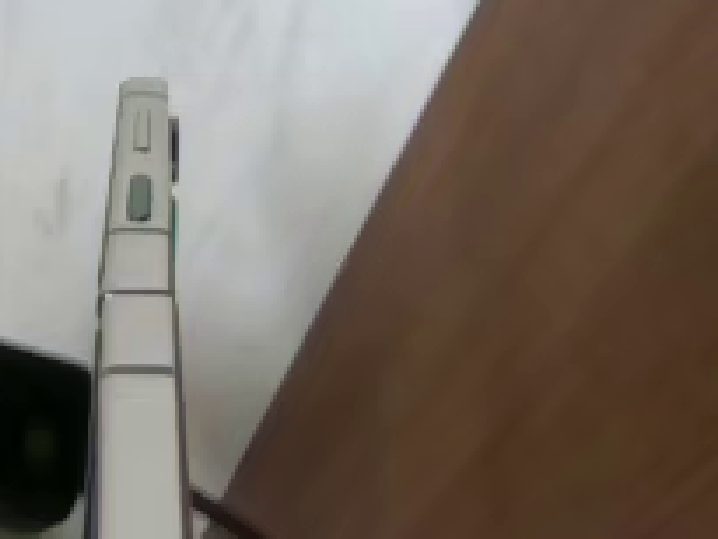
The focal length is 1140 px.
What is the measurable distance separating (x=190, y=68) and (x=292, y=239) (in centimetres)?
14.6

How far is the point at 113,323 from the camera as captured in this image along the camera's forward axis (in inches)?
4.06

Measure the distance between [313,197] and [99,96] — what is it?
5.66 inches

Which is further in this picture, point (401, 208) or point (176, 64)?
point (401, 208)

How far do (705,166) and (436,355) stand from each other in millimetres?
194

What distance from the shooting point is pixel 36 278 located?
1.923ft

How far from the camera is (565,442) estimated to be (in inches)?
19.02

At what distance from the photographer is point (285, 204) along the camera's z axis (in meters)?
0.603

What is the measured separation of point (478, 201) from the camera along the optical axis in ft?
1.764

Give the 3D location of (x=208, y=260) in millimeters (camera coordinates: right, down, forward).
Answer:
(-84, -5, 618)

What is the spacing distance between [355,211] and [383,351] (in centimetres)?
7.7

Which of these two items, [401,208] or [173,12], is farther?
[401,208]

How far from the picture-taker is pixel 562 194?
483 mm

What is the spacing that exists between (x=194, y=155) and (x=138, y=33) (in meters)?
0.086

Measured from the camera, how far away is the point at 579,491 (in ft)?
1.565

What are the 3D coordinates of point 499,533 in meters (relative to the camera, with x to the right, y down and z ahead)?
(0.060, 0.119, 0.528)

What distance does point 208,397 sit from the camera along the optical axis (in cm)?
73.1

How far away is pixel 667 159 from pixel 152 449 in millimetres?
366

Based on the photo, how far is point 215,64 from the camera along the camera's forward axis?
509 mm

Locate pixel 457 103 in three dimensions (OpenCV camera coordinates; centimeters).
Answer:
(4.3, -7.8, 55.1)
